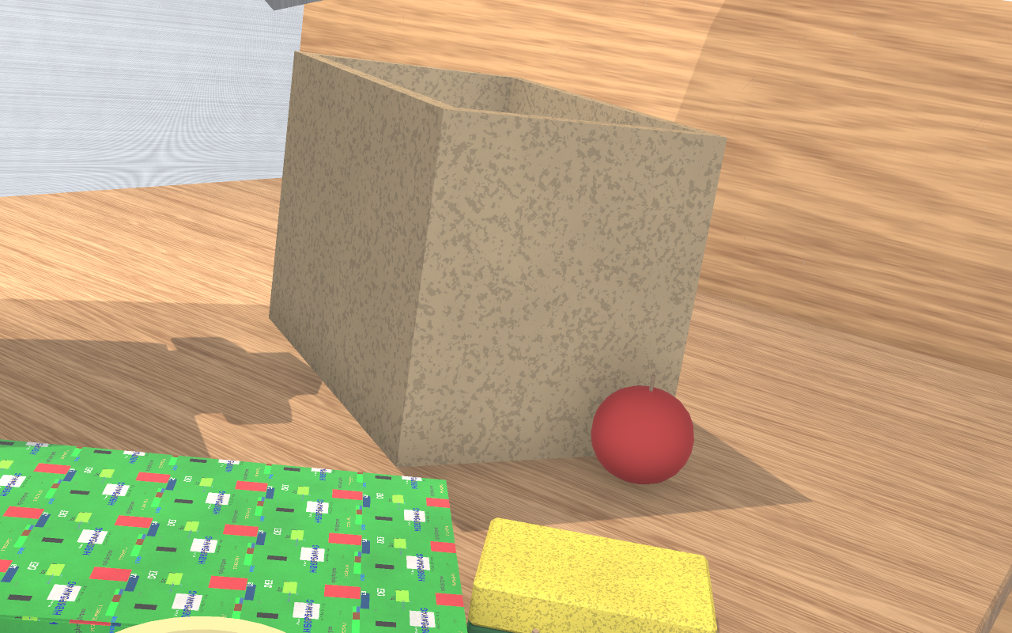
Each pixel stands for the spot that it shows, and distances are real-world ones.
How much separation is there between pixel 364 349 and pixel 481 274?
0.372 ft

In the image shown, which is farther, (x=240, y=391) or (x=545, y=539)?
(x=240, y=391)

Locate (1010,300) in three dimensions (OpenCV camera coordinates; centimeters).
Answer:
(49.2, -1.6, 111.7)

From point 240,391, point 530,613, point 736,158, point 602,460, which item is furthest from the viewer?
point 736,158

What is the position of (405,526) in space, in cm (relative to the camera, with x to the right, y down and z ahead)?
(-5.1, 10.7, 58.4)

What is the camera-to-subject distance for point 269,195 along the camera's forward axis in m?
1.451

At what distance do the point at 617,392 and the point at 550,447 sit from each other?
5.9cm

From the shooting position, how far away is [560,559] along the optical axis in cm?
55.8

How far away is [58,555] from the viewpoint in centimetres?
50.7

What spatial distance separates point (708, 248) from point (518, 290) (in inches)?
24.40

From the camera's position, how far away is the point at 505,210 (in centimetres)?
68.3

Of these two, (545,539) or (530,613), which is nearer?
(530,613)

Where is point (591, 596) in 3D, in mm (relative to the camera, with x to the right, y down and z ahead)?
(39, 129, 527)

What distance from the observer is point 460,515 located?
2.145ft

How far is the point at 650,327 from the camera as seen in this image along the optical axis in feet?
2.486

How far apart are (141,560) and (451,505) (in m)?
0.201

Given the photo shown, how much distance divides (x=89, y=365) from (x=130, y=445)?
0.140 m

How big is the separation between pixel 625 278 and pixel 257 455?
10.06 inches

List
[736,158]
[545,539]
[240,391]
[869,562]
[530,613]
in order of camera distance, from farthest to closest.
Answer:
[736,158] → [240,391] → [869,562] → [545,539] → [530,613]

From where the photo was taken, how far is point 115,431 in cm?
69.4

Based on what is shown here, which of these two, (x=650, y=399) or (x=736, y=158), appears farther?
(x=736, y=158)

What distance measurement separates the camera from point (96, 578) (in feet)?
1.622

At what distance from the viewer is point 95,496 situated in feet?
1.855
